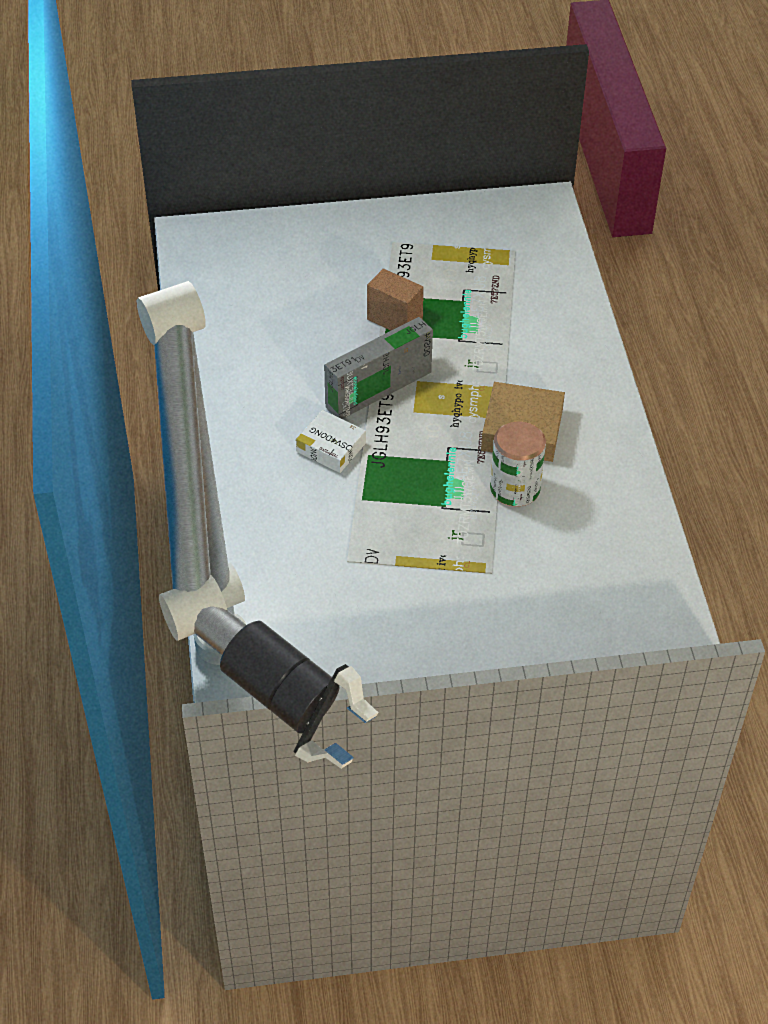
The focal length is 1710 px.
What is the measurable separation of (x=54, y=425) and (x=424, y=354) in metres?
0.887

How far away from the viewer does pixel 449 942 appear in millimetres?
2693

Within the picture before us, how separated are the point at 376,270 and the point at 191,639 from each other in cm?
78.7

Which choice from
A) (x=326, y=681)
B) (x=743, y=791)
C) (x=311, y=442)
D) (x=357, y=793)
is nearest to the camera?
(x=326, y=681)

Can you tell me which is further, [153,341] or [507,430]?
[507,430]

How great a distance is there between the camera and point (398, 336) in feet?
8.447

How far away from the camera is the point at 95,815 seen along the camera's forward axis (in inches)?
114.70

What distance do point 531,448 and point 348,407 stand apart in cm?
32.1

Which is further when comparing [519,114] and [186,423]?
[519,114]

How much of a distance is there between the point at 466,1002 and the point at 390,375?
998 millimetres

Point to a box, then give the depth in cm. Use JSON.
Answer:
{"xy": [393, 300], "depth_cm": 266.2}

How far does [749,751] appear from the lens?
3002 millimetres

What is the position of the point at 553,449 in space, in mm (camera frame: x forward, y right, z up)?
(2518, 250, 92)

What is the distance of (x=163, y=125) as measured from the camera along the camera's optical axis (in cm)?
277.0

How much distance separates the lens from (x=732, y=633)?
3166mm

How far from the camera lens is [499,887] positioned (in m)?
2.572

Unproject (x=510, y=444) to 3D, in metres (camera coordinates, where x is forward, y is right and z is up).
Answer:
(2.414, 0.179, 0.096)

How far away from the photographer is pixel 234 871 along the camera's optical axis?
242.0cm
